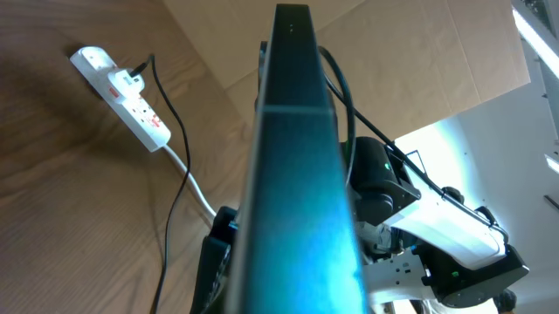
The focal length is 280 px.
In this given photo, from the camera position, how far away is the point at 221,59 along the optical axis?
2.878 ft

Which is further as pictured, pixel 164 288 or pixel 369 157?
pixel 164 288

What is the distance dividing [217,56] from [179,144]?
1.249 ft

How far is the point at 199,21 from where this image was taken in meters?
0.831

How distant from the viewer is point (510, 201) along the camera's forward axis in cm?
365.1

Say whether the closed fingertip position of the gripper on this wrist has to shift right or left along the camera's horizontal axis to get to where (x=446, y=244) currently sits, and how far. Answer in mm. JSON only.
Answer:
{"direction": "right", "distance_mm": 196}

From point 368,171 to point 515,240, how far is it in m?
4.888

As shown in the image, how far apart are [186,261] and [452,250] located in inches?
16.37

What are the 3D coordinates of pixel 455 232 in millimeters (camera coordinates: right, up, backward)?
(197, -85, -319)

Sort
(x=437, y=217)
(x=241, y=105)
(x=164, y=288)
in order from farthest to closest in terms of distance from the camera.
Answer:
(x=241, y=105)
(x=164, y=288)
(x=437, y=217)

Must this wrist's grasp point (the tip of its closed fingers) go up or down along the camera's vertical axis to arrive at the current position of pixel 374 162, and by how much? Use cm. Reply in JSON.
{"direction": "up", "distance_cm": 2.9}

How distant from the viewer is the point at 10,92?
36.9 centimetres

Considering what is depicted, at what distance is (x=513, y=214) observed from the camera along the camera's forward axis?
12.154 ft

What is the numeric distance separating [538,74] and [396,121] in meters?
3.383

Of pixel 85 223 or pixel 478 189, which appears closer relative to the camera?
pixel 85 223

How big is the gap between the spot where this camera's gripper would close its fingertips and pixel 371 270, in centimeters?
39.6

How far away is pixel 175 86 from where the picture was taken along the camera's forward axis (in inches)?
27.49

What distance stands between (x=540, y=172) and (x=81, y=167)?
15.147 ft

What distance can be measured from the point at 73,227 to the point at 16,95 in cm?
19.2

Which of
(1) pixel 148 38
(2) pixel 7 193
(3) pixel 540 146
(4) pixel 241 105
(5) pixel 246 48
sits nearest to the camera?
(2) pixel 7 193

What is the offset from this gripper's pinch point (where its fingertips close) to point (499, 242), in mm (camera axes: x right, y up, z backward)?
(262, -68, -242)

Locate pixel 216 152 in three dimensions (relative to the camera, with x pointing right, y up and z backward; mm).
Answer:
(-169, 14, -732)

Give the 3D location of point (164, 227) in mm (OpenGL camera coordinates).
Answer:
(-204, -122, -493)

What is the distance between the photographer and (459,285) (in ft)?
1.185

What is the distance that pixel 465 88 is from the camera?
781mm

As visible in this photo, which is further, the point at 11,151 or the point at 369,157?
the point at 11,151

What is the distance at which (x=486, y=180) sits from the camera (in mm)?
3619
